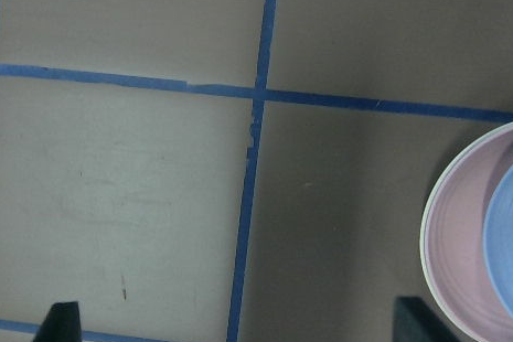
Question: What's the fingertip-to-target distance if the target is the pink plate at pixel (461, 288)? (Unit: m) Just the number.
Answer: 0.366

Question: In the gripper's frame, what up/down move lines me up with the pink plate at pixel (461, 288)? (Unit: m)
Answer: down 0.113

